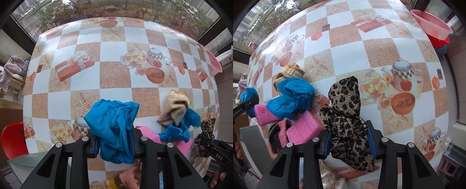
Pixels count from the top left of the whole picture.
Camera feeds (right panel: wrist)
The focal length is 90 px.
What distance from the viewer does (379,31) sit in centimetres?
14.7

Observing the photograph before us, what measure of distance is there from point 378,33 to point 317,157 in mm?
231

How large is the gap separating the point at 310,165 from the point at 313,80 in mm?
152

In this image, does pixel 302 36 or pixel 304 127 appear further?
pixel 302 36

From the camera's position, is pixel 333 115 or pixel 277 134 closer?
pixel 333 115

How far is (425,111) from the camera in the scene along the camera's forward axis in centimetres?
13.5

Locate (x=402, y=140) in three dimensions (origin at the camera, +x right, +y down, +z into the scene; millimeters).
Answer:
(103, 80, 141)

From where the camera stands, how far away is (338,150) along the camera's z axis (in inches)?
3.56

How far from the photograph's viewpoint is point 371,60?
0.15 meters

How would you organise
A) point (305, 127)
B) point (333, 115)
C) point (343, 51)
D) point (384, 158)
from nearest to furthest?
point (384, 158), point (333, 115), point (305, 127), point (343, 51)

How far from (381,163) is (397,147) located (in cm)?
11.8

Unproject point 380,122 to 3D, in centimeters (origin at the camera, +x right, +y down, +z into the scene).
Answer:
(5.3, 4.1, 14.8)

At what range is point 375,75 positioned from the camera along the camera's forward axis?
0.15m

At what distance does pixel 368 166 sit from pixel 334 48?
21.0cm

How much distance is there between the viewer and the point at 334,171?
0.16 m

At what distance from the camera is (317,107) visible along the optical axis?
16.3 centimetres

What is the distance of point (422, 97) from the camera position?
0.14 m

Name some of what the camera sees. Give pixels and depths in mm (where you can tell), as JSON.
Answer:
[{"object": "beige knit sock", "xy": [289, 71], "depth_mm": 129}, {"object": "dotted cream cloth", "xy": [327, 175]}, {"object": "leopard-print scrunchie", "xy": [346, 110], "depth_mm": 97}, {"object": "pink basin", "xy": [432, 24]}]
